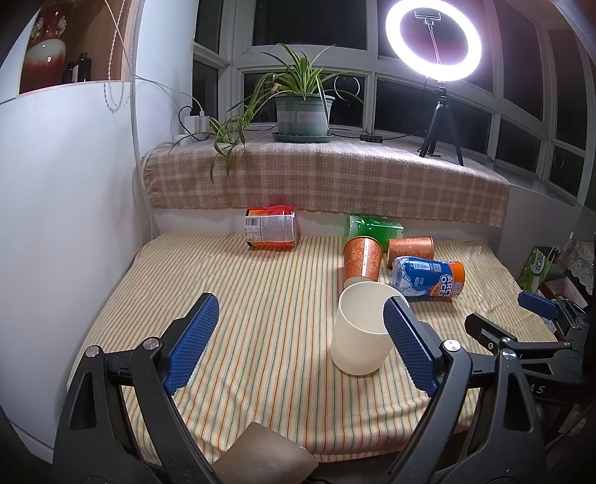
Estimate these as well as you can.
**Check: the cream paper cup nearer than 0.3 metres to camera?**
yes

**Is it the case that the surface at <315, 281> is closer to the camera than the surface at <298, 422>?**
no

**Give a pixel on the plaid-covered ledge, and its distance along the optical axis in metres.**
<327, 178>, 0.446 metres

